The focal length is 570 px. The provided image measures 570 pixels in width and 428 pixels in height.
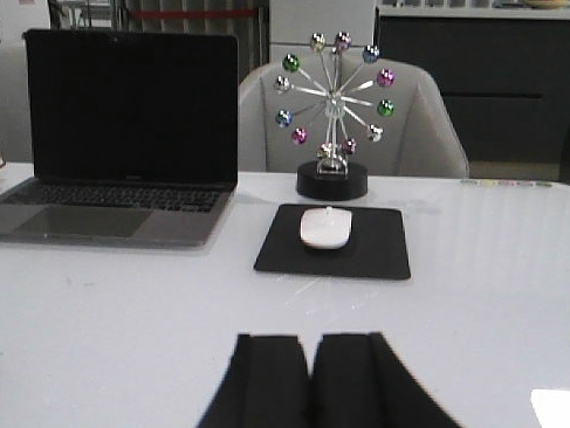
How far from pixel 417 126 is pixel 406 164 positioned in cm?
6.6

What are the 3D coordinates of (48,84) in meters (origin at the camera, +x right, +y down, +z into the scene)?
(-0.332, -0.182, 0.829)

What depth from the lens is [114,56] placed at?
0.812 meters

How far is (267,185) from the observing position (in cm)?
86.8

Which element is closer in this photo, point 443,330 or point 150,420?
point 150,420

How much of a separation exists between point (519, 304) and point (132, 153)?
55.8 centimetres

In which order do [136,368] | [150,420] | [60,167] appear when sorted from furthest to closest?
[60,167]
[136,368]
[150,420]

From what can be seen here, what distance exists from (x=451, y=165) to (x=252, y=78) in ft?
1.285

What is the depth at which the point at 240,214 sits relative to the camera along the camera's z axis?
0.752 m

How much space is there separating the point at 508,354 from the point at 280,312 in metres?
0.195

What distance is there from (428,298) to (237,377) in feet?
1.552

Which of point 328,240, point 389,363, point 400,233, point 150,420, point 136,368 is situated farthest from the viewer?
point 400,233

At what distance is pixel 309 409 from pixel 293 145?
980 millimetres

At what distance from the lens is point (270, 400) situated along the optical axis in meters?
0.093

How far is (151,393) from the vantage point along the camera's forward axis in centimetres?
41.6

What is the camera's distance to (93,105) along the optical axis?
82.9cm

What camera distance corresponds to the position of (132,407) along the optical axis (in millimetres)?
403

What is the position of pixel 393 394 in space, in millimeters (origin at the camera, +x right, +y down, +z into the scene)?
(18, 29, 93)

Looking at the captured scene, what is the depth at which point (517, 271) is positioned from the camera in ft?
1.969

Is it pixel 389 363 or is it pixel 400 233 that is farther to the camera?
pixel 400 233

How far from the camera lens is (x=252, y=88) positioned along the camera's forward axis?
1037 millimetres

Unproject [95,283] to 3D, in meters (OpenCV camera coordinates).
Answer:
(-0.186, 0.068, 0.571)

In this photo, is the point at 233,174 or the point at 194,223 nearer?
the point at 194,223
